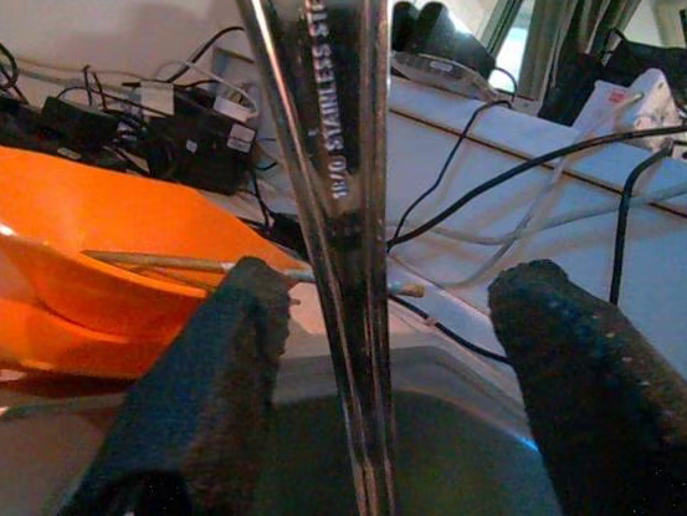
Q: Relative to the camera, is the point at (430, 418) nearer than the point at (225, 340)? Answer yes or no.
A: no
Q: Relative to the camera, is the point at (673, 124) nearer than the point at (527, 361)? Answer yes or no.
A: no
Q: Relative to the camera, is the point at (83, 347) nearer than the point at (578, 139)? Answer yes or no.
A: yes
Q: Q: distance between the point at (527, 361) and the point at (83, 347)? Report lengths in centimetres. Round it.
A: 22 centimeters
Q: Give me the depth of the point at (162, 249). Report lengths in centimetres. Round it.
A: 35 centimeters
